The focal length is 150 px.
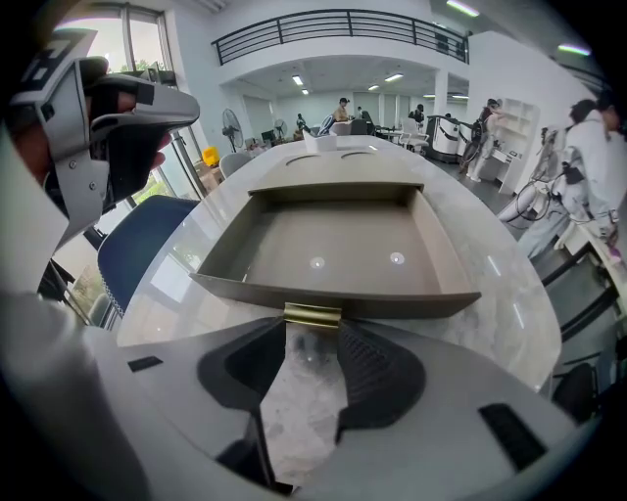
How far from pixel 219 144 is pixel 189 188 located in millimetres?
1505

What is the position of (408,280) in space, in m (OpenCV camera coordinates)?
(0.089, 0.032, 0.126)

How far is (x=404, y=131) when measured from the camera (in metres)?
2.175

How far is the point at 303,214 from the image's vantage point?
0.549 feet

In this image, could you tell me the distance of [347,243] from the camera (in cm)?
13.8

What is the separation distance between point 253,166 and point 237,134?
8.930 ft

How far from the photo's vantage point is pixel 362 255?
0.429ft

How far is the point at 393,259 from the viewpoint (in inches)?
5.30

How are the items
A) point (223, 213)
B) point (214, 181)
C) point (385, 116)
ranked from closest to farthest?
point (223, 213) → point (214, 181) → point (385, 116)

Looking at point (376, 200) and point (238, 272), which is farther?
point (376, 200)

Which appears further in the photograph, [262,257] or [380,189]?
[380,189]

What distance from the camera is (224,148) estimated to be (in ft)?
8.647

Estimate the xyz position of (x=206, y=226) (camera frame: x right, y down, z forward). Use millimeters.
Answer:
(-212, -40, 246)

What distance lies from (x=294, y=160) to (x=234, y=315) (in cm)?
28.0

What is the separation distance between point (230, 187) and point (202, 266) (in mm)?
349

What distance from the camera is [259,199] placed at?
0.173 meters

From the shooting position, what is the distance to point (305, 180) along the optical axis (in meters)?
0.157
